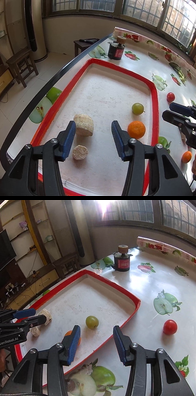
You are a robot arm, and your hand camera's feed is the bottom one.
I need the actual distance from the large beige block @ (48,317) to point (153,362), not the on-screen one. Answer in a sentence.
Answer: My estimate is 0.219 m.
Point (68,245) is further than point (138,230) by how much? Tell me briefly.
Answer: Looks like 0.721 m.
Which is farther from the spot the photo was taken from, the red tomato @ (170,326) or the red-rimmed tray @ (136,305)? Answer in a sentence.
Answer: It's the red-rimmed tray.
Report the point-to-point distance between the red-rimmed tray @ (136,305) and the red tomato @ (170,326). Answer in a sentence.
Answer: The distance is about 0.089 m.
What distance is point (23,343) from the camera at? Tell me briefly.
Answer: Somewhere near 0.171 m.
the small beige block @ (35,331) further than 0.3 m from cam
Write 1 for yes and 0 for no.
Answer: 0
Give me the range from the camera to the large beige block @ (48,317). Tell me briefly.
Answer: Roughly 0.196 m from the viewpoint.
